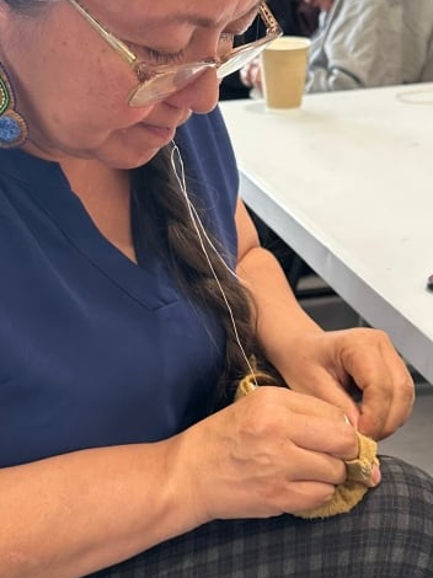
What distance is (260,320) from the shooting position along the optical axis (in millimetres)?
956

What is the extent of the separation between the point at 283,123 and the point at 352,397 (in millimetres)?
752

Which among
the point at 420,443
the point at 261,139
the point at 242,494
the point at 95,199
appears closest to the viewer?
the point at 242,494

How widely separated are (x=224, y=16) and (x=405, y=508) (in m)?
0.40

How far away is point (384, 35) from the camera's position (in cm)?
210

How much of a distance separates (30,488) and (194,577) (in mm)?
157

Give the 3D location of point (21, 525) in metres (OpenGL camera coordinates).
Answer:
(-0.13, -0.16, -0.64)

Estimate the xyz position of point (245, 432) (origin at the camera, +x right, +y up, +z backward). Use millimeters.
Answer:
(21, -105, -673)

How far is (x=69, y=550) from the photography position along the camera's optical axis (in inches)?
25.6

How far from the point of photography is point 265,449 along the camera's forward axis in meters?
0.67

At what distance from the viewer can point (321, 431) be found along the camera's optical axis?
2.21 ft

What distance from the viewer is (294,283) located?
2.39 meters

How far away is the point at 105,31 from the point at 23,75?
8 cm

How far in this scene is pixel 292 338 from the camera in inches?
36.4

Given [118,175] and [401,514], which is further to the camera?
[118,175]

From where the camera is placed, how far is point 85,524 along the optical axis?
652 millimetres

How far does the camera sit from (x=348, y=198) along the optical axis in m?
1.14

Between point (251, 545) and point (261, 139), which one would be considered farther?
point (261, 139)

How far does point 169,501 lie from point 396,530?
0.18 meters

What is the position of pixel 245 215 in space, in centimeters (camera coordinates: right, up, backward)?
(3, 9, -108)

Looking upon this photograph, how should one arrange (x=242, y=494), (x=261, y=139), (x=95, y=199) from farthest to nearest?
1. (x=261, y=139)
2. (x=95, y=199)
3. (x=242, y=494)

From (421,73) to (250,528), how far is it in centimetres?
163

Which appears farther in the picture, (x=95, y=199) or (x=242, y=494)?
(x=95, y=199)
